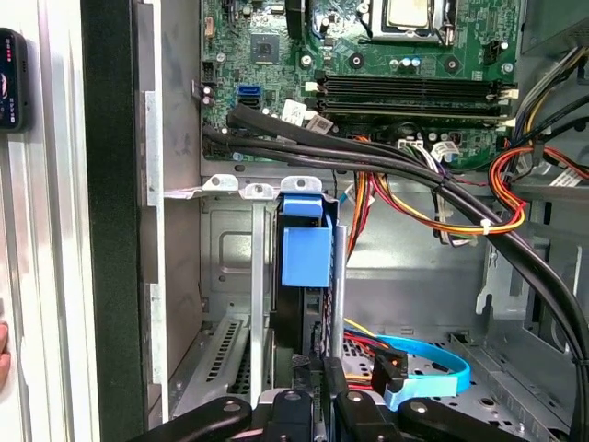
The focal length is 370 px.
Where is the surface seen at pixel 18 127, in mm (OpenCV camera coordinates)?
(-224, -79, 292)

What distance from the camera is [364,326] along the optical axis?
1.064ft

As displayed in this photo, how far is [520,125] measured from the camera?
0.279 meters

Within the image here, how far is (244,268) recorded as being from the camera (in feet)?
1.034

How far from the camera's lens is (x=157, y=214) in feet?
0.476

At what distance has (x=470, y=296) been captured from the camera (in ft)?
1.057

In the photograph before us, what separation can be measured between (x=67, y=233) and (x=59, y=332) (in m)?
0.093

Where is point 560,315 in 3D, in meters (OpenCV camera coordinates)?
(0.144, 0.049, 0.195)

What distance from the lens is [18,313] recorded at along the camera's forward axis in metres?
0.327

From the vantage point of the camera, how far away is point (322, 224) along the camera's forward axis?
16.1cm

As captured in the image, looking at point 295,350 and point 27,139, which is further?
point 27,139

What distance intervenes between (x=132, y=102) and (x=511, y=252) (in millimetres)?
216

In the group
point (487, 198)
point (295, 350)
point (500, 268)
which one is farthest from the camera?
point (487, 198)

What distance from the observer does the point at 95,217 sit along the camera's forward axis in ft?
0.454

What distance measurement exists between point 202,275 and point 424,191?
0.203m

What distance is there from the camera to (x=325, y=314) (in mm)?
170

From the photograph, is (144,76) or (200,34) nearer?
(144,76)

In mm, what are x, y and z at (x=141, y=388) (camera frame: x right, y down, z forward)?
(-63, 66, 148)

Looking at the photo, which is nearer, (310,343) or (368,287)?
(310,343)

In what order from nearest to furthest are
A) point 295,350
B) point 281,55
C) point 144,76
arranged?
1. point 144,76
2. point 295,350
3. point 281,55

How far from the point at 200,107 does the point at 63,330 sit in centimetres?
23.6

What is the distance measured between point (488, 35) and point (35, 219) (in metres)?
0.404

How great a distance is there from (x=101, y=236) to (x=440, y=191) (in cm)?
19.4
